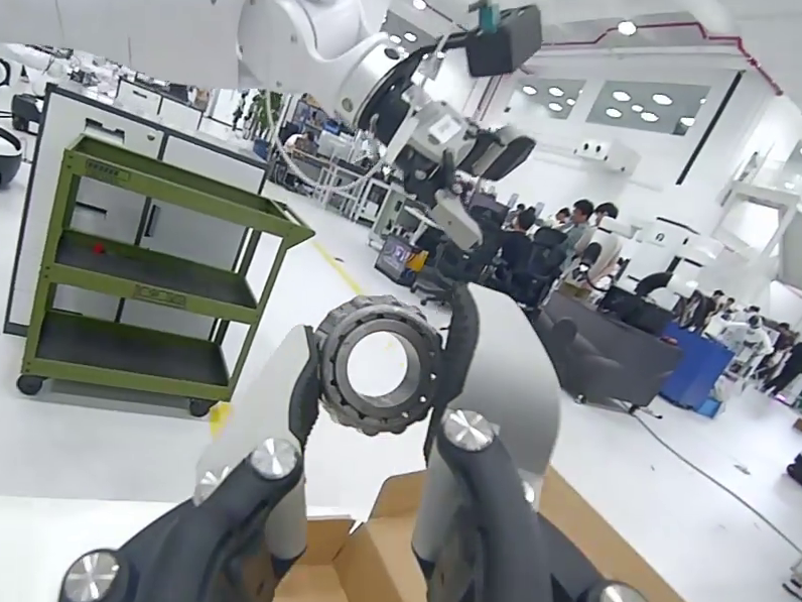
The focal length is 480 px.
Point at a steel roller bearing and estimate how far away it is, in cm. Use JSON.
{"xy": [369, 315], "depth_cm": 12.2}
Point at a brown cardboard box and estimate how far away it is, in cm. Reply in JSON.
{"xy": [356, 589], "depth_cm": 51.1}
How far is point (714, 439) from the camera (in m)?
3.519
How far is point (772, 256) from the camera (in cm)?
528.3
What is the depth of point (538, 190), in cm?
644.0
